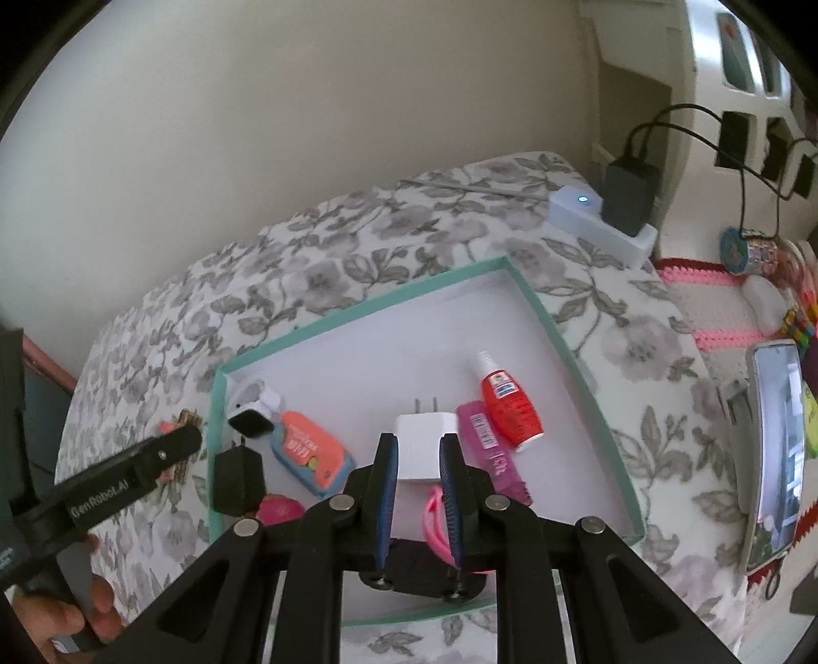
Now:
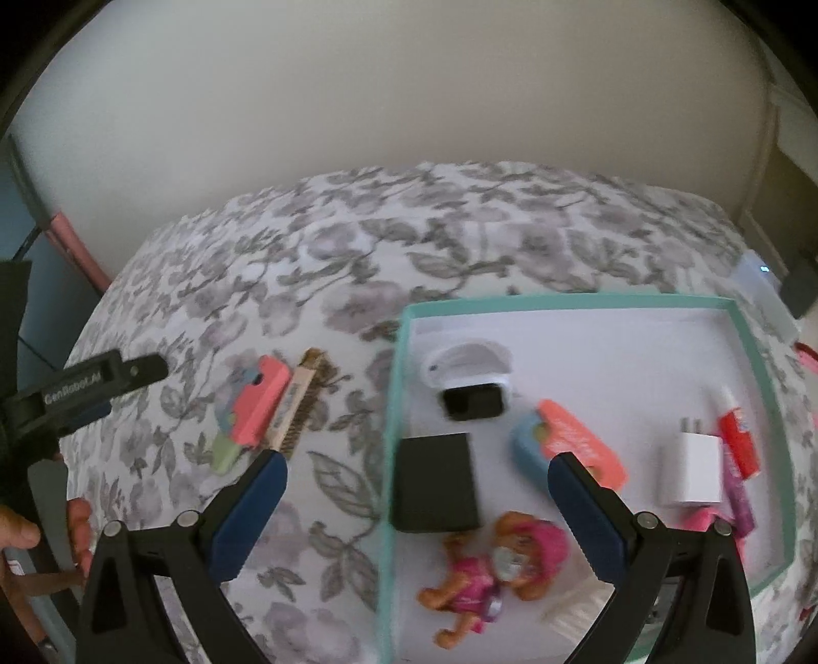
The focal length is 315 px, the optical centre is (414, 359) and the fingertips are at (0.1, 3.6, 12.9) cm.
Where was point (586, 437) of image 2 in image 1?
[310, 434]
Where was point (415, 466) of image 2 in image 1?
[218, 471]
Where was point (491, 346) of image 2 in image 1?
[259, 382]
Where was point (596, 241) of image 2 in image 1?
[367, 257]
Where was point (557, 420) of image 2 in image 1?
[291, 425]
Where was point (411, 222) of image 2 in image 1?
[238, 295]
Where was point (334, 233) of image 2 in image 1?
[198, 318]
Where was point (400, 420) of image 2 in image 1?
[217, 443]
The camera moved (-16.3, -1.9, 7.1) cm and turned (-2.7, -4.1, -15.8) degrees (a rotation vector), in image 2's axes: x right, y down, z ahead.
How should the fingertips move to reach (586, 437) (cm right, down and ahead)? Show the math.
Match in image 1: (310, 434)
Lens distortion: too large to triangulate
Estimated depth ≈ 15.0 cm
Right of the camera ≈ 9.3 cm
Down from the camera ≈ 4.2 cm
Offset = (right, down, depth) - fingertips = (9.3, 4.2, 15.0) - (0.1, 3.6, 12.9) = (9.2, 0.6, 2.1) cm
If I closed now, would that point be between the fingertips? no
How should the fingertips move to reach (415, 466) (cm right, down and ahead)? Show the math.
Match in image 1: (218, 471)
Lens distortion: too large to triangulate
Estimated depth ≈ 15.6 cm
Right of the camera ≈ 0.0 cm
Down from the camera ≈ 5.5 cm
Offset = (right, down, depth) - fingertips = (0.0, 5.5, 15.6) - (0.1, 3.6, 12.9) = (-0.1, 1.9, 2.7) cm
If I closed now, would that point be between the fingertips? no
